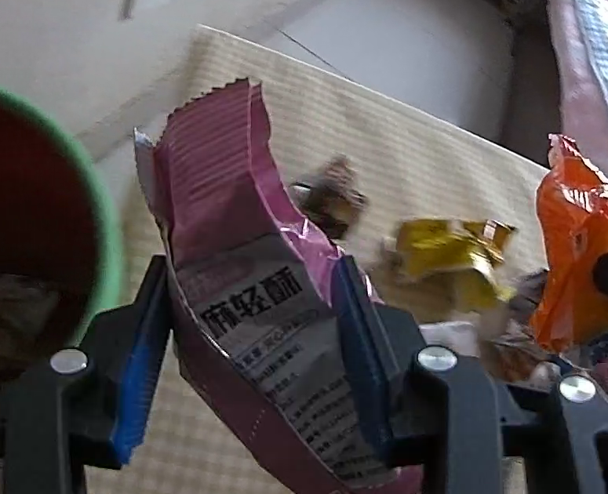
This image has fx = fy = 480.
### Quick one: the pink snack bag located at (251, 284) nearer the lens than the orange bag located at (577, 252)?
Yes.

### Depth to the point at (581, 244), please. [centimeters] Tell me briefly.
From where the picture was taken, the point at (581, 244) is about 17.9cm away.

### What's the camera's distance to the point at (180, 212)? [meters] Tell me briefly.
Relative to the camera, the point at (180, 212) sits at a depth of 0.106m.

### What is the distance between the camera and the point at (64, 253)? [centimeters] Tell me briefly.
The depth of the point at (64, 253) is 36.1cm.

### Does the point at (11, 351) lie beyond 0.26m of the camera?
Yes.

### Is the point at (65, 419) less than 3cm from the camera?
No.

